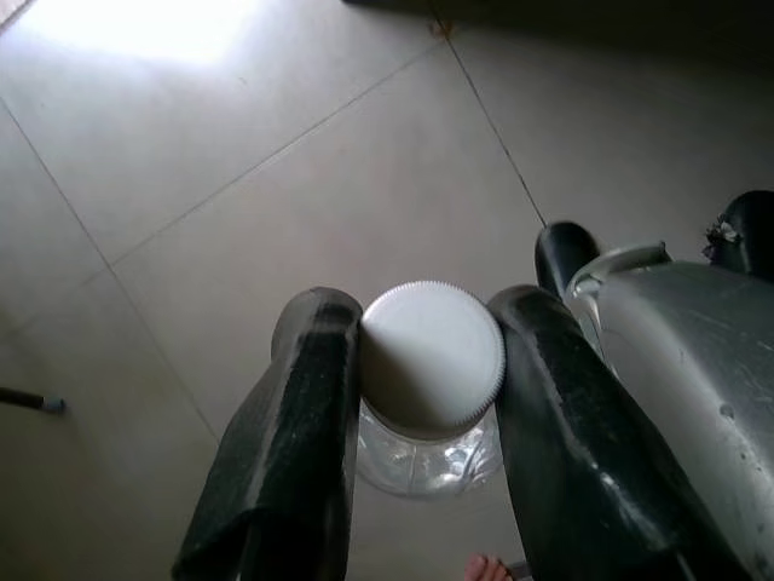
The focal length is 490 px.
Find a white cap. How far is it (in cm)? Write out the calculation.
Position in the image: (431, 344)
Endpoints: (432, 282), (432, 439)
Size in pixels = 439 - 282 = 157 px
True size ~ 2.8 cm
Depth = focal length * true size / size in pixels = 490 * 2.8 / 157 = 8.7 cm
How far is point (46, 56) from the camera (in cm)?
64.4
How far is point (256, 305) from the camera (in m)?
0.671
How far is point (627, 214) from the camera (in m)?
0.591
